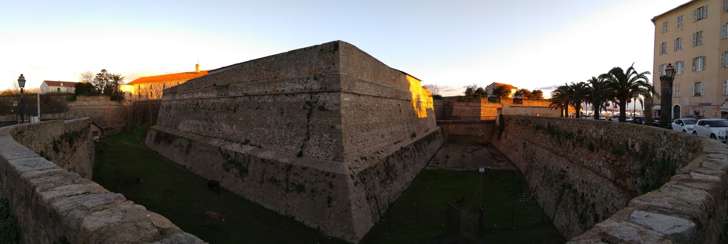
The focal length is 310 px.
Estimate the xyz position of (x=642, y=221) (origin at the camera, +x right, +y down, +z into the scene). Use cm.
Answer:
(295, 105, 331)

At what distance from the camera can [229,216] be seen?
12.7 metres

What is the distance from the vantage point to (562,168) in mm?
13805

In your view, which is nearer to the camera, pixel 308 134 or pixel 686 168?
pixel 686 168

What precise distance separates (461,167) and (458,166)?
0.60 metres

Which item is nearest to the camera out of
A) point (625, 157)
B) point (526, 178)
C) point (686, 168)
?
point (686, 168)

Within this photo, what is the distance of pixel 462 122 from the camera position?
36.2 meters

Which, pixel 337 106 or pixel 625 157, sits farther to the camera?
pixel 337 106

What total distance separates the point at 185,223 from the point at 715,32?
3995 cm

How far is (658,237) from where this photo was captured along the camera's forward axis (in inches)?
114

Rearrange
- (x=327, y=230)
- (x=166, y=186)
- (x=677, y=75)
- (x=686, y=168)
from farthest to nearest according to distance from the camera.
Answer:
1. (x=677, y=75)
2. (x=166, y=186)
3. (x=327, y=230)
4. (x=686, y=168)

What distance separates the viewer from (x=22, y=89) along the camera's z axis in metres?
14.6

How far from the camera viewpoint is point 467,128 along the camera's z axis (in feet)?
157

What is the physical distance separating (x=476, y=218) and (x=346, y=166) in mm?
6423

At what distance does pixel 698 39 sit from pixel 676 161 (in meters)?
31.3

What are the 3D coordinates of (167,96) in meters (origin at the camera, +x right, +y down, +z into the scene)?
(-17.73, -2.32, 28.19)

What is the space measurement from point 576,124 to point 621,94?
8491mm

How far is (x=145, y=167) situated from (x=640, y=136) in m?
23.4

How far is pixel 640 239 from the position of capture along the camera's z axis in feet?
9.60

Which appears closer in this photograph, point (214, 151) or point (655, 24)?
point (214, 151)

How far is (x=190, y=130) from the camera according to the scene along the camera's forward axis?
2206 cm

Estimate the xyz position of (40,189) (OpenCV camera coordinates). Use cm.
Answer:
(-416, 87, 401)

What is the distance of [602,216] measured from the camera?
31.8ft
